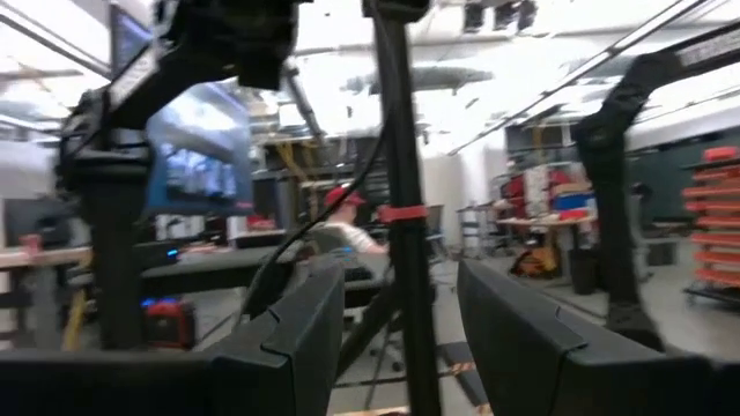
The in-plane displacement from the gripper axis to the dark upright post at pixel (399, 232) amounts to 1.9cm right and 11.5cm down.
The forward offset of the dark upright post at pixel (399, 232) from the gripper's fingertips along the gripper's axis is 30.0cm.
